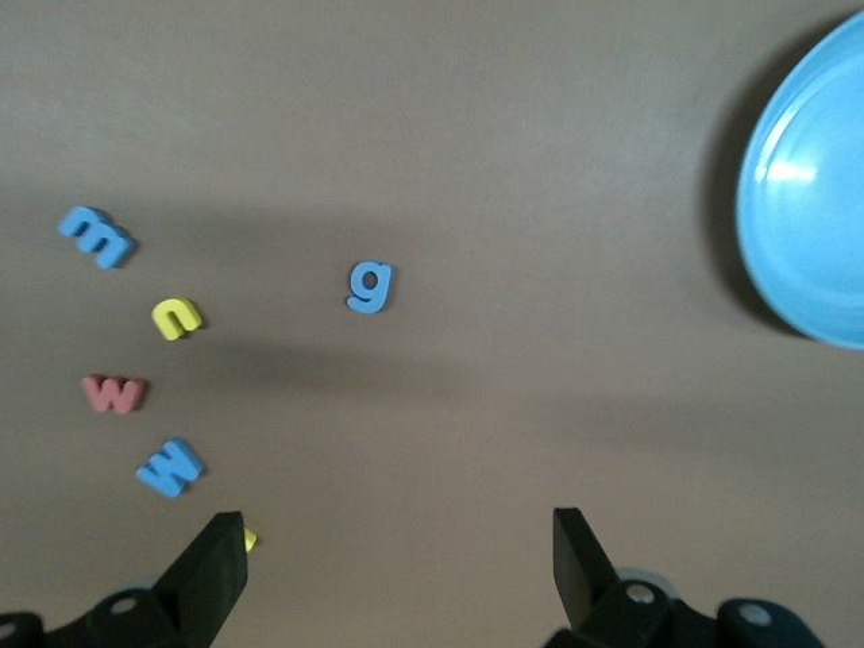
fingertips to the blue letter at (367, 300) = 3.0 cm to the left, 5.6 cm up and 17.6 cm forward
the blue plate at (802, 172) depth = 31.1 cm
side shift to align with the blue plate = 23.3 cm to the right
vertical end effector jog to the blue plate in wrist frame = 13.4 cm up
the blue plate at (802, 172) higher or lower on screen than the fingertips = higher
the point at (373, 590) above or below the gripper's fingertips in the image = below
